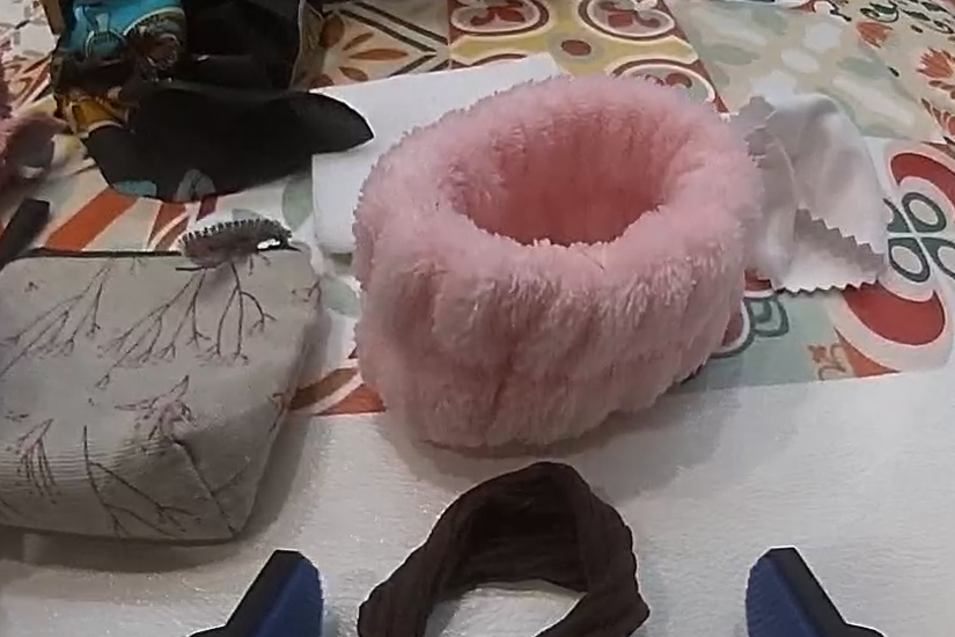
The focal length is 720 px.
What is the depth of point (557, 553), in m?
0.131
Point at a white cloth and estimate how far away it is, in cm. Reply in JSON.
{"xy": [824, 197], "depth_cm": 17.4}
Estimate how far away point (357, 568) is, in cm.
13.1
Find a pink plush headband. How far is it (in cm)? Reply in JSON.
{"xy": [558, 278], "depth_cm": 10.9}
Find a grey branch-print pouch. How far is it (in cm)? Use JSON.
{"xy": [130, 382], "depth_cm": 12.9}
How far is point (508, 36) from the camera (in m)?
0.244
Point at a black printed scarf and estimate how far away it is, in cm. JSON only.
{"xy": [199, 35], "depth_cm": 19.9}
